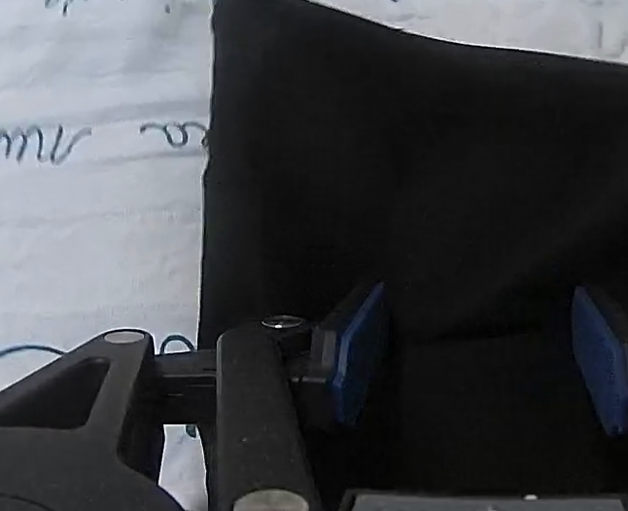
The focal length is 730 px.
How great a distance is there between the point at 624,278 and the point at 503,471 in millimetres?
51

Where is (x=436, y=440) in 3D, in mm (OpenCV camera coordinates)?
(20, 33, 125)

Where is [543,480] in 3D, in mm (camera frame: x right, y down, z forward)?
(38, 41, 119)

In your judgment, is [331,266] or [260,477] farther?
[331,266]

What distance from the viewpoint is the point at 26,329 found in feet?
0.482

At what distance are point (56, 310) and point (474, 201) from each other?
9.4 centimetres

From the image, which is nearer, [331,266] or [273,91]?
[331,266]

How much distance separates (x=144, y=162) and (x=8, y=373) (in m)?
0.062

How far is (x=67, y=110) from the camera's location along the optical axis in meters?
0.183

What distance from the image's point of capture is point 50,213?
0.164m

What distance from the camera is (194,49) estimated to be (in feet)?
0.648

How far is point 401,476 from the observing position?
0.399ft

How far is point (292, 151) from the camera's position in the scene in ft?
0.537

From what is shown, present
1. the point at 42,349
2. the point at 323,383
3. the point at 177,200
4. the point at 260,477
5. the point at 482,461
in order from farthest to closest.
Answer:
the point at 177,200 → the point at 42,349 → the point at 482,461 → the point at 323,383 → the point at 260,477

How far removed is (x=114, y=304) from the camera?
15.1 cm

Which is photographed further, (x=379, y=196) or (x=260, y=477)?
(x=379, y=196)

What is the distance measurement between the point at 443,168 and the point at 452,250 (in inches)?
0.91

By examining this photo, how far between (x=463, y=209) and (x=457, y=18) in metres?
0.083

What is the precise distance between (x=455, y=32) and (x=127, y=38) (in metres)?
0.097

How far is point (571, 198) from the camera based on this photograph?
15.1 cm

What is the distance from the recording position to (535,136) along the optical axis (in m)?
0.163

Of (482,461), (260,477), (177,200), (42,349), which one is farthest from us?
(177,200)

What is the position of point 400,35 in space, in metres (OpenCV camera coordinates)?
(0.021, -0.056, 0.179)
